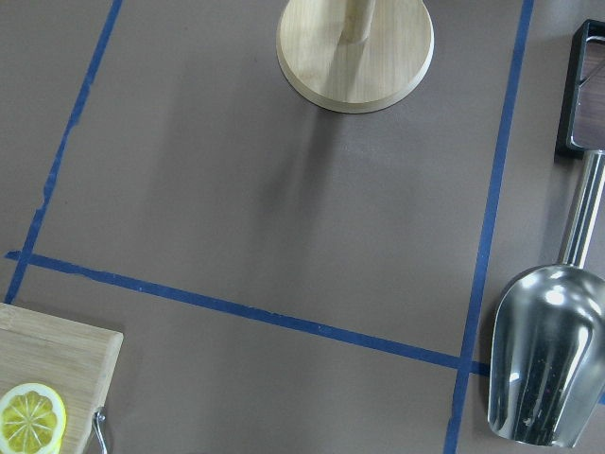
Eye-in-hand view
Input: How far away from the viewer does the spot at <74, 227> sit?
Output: about 40.0 cm
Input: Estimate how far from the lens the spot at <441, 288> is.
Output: about 38.0 cm
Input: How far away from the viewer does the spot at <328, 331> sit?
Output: about 37.6 cm
